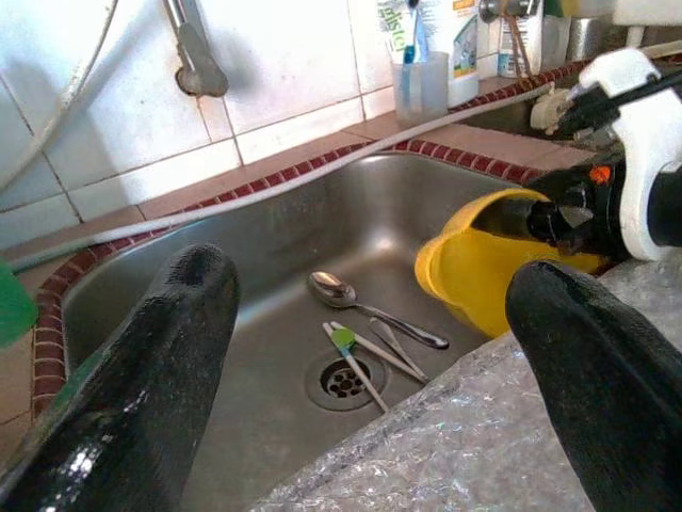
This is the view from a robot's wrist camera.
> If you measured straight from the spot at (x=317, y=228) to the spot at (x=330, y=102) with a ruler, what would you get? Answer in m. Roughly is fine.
0.18 m
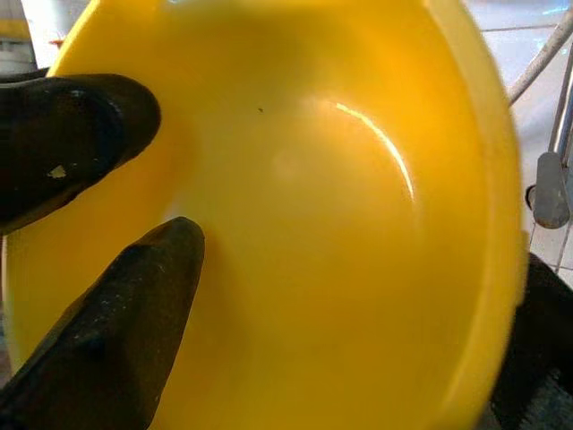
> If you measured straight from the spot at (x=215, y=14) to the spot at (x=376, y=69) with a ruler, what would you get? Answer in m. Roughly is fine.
0.04 m
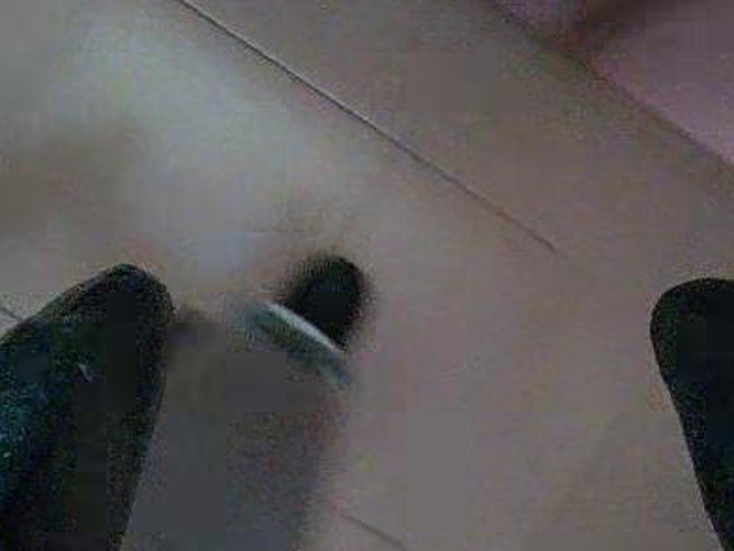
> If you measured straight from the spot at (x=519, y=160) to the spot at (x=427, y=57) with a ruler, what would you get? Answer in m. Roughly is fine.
0.12 m
